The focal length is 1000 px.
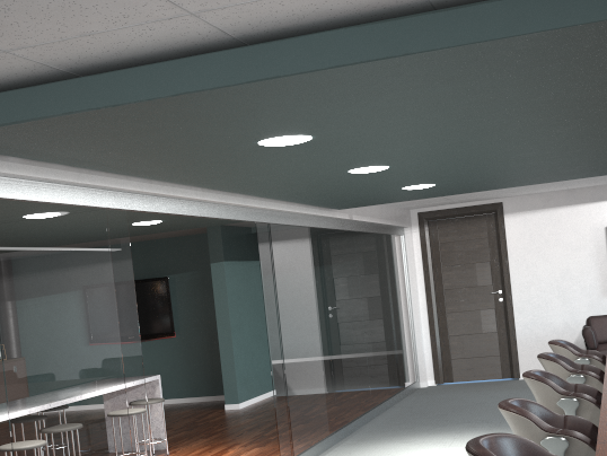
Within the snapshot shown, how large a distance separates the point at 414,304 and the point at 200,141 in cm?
823

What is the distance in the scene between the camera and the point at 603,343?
1092 cm

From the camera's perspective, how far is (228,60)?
10.7 ft

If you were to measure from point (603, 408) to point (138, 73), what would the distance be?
246 cm

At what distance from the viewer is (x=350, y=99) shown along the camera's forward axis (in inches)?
147

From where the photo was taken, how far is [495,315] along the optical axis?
1212 centimetres

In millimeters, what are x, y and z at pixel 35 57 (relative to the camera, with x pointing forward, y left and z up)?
(3264, 863, 548)

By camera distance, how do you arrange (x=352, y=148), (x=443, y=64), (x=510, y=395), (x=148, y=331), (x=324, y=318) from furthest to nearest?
(x=148, y=331), (x=510, y=395), (x=324, y=318), (x=352, y=148), (x=443, y=64)

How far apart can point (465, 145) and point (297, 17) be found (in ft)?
7.99

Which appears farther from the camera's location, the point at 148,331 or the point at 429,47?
the point at 148,331

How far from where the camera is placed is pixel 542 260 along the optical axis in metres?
11.9

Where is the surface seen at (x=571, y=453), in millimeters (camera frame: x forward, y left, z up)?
(4198, -1137, -954)

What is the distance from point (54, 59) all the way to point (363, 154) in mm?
2310

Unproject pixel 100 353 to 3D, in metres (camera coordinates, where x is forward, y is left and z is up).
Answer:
(4.91, 1.00, -0.62)

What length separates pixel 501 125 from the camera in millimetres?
4823

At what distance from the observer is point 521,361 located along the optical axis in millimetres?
11970

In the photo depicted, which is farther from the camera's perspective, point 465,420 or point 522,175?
point 465,420

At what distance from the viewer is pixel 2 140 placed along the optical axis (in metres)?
3.79

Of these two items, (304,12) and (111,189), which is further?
(111,189)

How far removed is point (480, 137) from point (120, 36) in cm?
249

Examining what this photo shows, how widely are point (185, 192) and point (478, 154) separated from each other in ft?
5.67

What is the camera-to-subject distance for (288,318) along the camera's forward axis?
7733 mm

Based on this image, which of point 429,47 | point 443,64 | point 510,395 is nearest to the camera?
point 429,47
